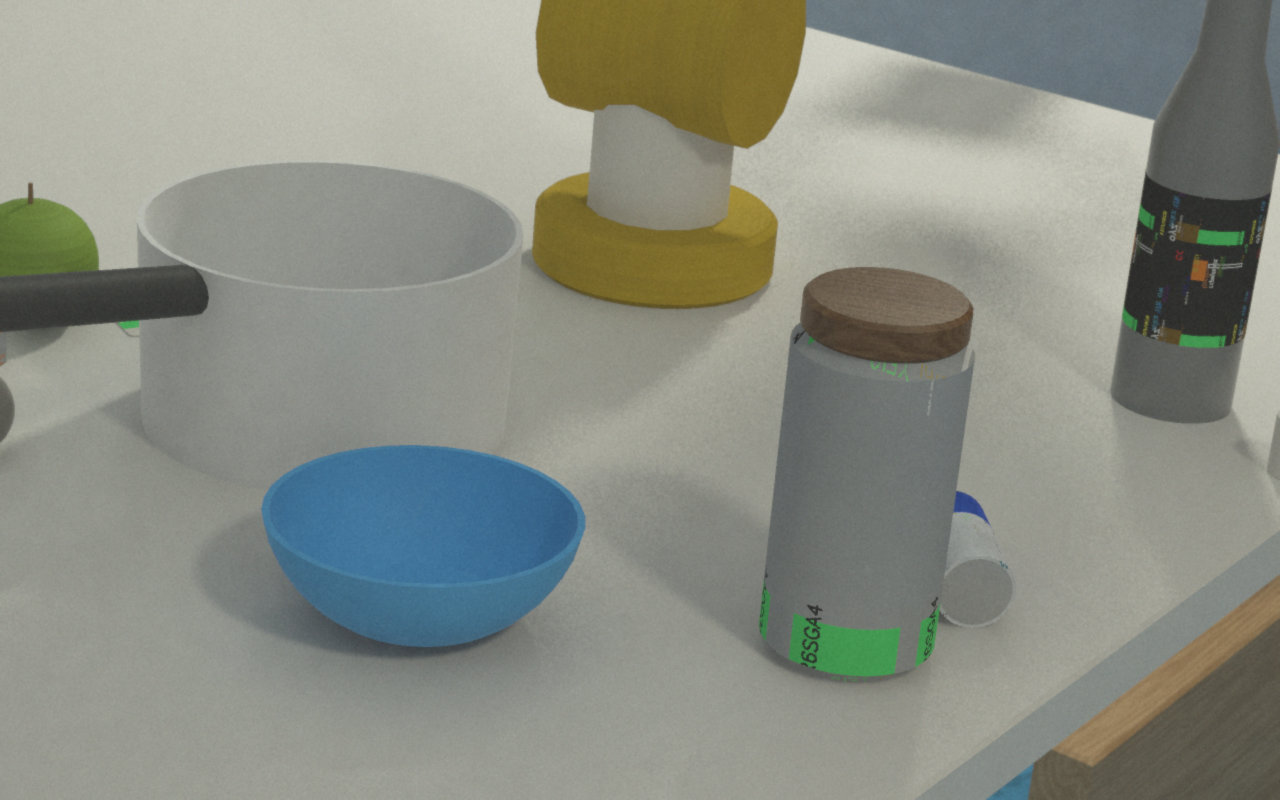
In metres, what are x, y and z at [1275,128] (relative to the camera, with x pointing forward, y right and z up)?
(1.251, 0.299, 0.128)

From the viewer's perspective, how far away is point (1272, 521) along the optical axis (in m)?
1.195

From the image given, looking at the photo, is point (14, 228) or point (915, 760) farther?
point (14, 228)

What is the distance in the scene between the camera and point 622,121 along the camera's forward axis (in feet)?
4.492

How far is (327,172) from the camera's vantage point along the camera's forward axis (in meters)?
1.255

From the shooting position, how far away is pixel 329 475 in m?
1.073

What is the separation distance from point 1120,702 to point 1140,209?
114.7 cm

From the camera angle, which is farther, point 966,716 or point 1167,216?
point 1167,216

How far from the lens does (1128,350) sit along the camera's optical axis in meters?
1.296

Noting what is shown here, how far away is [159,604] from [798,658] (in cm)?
25.0

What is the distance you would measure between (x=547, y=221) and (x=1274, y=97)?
3763 millimetres

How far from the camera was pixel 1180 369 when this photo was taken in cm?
128.1

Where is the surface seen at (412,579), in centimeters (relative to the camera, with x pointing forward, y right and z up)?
(106.8, -9.1, -7.2)

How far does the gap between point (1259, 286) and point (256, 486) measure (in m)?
0.621

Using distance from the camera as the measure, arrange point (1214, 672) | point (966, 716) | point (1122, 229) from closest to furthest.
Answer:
point (966, 716), point (1122, 229), point (1214, 672)

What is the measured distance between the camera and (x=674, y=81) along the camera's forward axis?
1.335 m

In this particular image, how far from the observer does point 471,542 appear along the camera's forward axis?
108.3 cm
